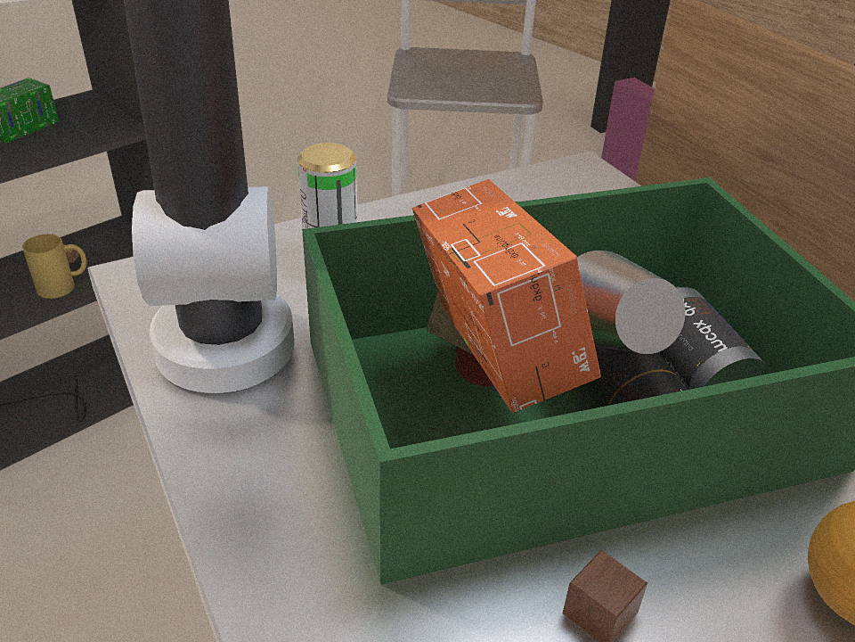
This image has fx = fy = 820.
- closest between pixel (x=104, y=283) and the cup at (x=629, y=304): the cup at (x=629, y=304)
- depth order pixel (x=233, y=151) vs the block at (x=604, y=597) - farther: pixel (x=233, y=151)
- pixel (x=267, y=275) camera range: 628 millimetres
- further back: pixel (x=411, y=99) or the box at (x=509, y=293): pixel (x=411, y=99)
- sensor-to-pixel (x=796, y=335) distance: 663 millimetres
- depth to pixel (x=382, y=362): 715 millimetres
